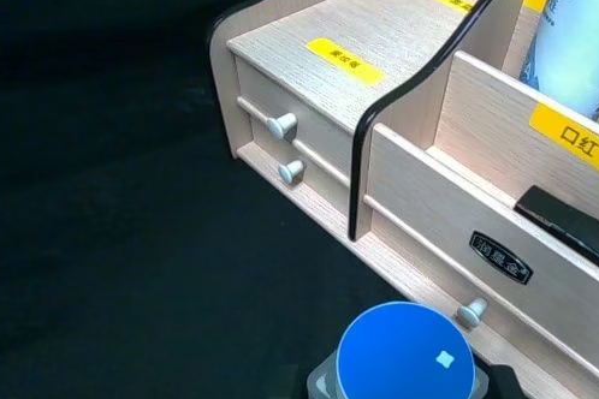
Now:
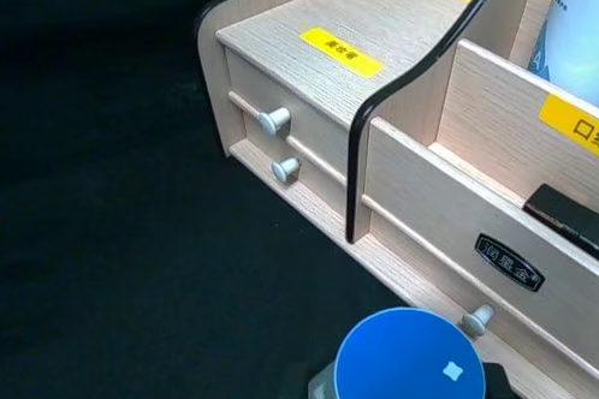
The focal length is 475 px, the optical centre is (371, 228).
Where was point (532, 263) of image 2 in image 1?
[521, 258]
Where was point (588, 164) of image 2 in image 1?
[574, 167]
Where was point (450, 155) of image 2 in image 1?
[447, 158]
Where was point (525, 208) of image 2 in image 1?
[515, 208]
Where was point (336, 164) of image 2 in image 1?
[340, 166]
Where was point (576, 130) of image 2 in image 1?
[563, 136]
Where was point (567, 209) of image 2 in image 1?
[555, 209]
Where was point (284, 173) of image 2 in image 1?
[290, 175]
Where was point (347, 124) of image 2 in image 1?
[350, 129]
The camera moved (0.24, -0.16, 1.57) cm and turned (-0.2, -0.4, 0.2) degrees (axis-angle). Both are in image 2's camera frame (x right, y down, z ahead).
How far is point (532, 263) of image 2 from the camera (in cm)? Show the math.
Match in image 1: (521, 258)
Lens distortion: small
Corrected for the turn = (521, 258) rotated by (0.2, 0.4, -0.2) degrees = (525, 256)
Disparity in x = 525 - 532 = -7 px, too small to triangulate
Estimated depth ~ 17.7 cm
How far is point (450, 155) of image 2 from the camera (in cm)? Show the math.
Match in image 1: (447, 158)
Lens distortion: small
Corrected for the turn = (447, 158) rotated by (0.2, 0.4, -0.2) degrees = (450, 156)
Disparity in y = 156 - 155 = 1 px, too small to triangulate
Estimated depth ~ 25.5 cm
